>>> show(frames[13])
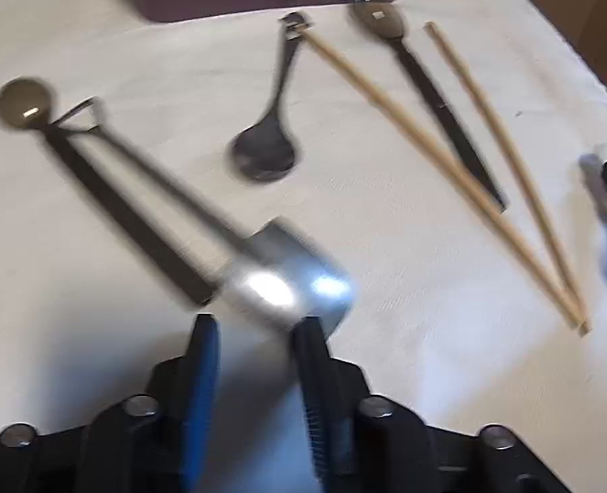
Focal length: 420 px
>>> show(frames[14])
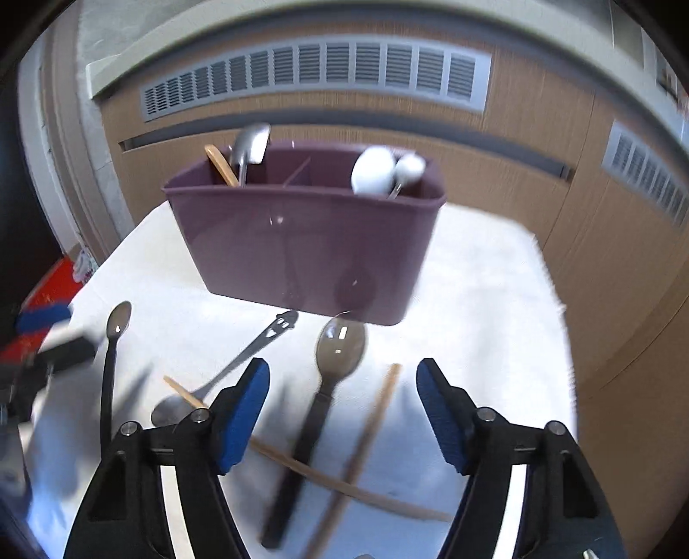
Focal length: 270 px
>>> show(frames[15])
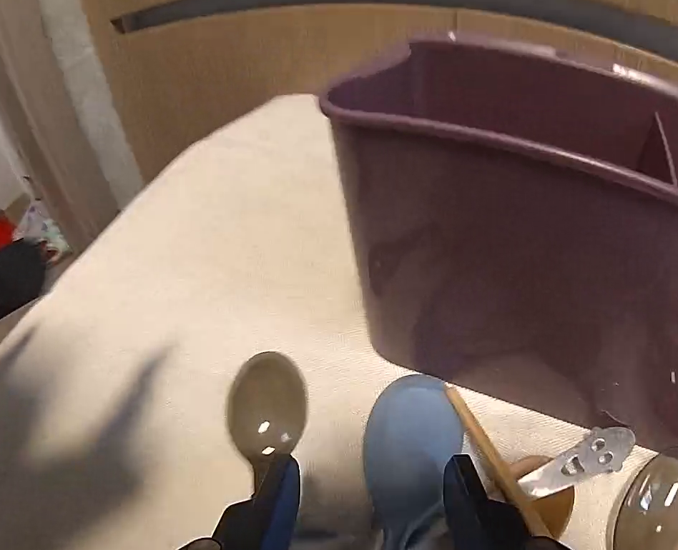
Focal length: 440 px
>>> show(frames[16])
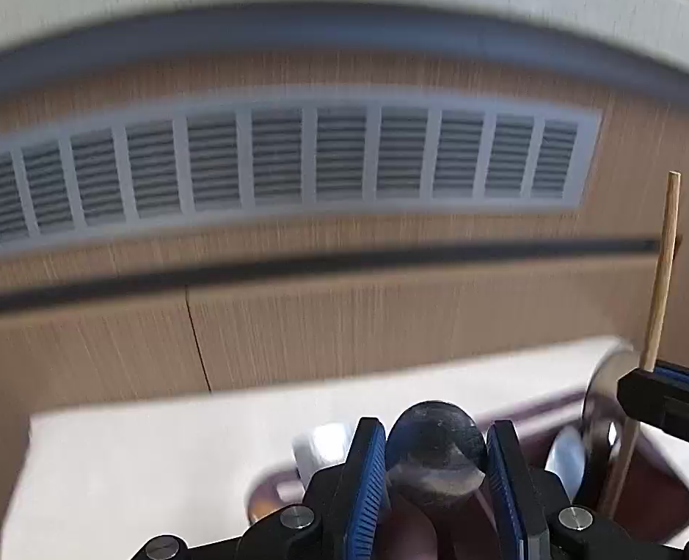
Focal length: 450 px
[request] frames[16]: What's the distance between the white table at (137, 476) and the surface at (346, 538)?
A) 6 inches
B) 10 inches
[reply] B)
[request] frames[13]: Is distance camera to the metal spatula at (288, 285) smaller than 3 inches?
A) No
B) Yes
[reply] A)
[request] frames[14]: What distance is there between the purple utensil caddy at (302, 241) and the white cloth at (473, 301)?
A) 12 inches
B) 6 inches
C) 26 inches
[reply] B)
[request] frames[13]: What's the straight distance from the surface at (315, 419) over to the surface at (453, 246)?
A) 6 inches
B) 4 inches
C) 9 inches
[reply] B)
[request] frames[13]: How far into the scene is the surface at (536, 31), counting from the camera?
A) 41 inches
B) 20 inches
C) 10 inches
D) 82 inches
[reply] C)
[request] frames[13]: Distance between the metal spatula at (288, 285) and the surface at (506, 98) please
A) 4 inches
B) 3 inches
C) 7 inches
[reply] C)
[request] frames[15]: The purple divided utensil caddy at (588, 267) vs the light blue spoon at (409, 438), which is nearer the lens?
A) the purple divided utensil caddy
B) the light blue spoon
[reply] A)
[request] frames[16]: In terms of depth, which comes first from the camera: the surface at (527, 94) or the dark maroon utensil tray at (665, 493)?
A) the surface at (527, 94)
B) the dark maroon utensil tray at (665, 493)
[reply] B)
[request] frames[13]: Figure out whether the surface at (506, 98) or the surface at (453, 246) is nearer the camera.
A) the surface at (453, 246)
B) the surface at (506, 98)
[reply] A)
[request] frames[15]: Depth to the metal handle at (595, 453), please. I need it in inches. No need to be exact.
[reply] 5 inches
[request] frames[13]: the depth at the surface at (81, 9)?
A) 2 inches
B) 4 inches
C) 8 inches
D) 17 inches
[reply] C)
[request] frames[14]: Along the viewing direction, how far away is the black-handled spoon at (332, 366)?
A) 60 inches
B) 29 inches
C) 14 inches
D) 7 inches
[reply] D)
